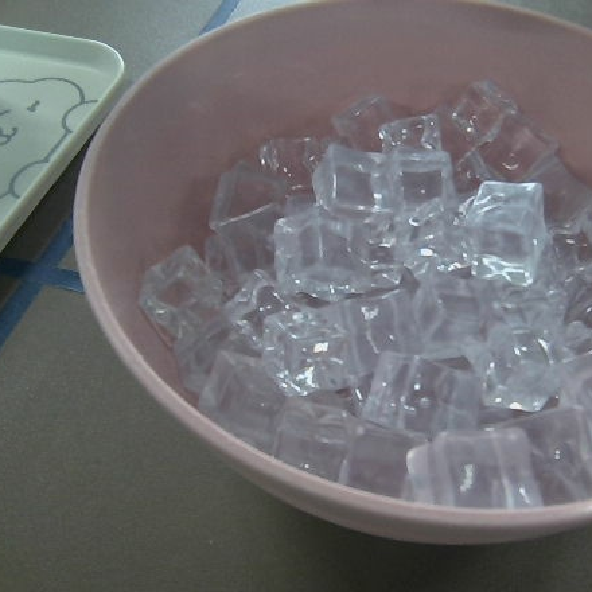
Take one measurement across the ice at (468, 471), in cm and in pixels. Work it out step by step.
Real size ≈ 2.9 cm
Edges: (409, 475), (532, 467)
Size in the image = √((532 − 409)² + (475 − 467)²) = 123 px
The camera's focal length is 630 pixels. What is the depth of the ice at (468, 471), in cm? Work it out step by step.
Depth = focal length × real size ÷ size in the image = 630 × 2.9 ÷ 123 = 14.9 cm
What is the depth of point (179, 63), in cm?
20.5
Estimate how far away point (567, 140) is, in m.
0.240
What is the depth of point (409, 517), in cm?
12.2
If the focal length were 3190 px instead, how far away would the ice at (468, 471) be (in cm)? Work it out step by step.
Depth = focal length × real size ÷ size in the image = 3190 × 2.9 ÷ 123 = 75.2 cm
